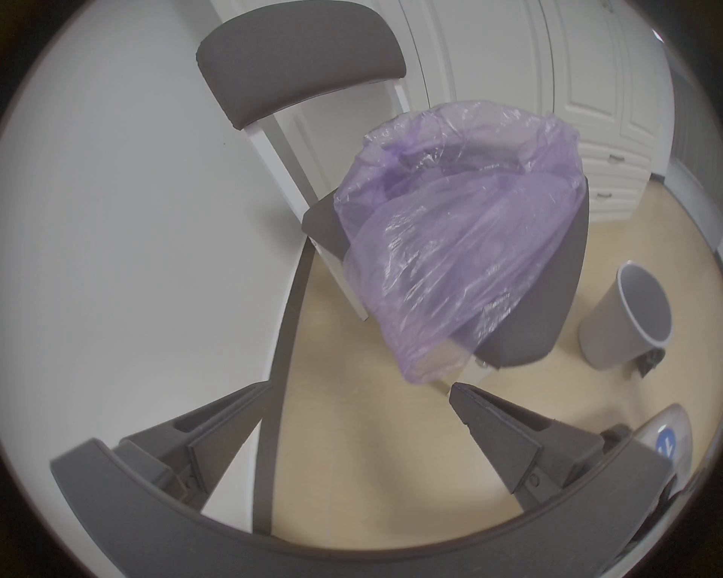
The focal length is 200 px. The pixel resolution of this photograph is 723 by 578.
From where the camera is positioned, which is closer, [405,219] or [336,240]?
[405,219]

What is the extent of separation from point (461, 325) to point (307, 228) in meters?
0.283

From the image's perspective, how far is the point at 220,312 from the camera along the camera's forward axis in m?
0.439

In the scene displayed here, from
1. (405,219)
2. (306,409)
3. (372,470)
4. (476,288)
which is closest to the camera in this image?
(476,288)

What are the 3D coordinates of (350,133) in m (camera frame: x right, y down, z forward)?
(-0.027, -0.426, 0.442)

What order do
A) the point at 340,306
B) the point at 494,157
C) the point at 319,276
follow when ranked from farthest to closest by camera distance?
the point at 319,276
the point at 340,306
the point at 494,157

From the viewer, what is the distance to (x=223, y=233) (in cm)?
47.4

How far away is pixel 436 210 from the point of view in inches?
5.60

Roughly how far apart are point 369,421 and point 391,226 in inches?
20.82

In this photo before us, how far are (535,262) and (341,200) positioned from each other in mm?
196

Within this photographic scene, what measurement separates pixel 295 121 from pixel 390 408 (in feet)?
2.720

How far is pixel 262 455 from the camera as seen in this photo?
42.0 centimetres

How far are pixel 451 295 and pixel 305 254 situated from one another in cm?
86.1

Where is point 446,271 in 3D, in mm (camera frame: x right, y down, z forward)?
(56, -12, 122)

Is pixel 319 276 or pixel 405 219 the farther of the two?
pixel 319 276

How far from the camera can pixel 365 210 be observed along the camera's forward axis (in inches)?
7.55

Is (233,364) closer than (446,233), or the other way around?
(446,233)

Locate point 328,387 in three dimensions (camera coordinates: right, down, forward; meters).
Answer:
(-0.103, 0.308, 0.574)

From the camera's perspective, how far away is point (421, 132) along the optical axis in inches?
9.25

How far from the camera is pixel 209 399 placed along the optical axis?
35.1 centimetres

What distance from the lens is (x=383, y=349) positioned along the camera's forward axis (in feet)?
1.944

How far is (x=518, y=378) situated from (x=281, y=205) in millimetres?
1028

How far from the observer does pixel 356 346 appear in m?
0.626
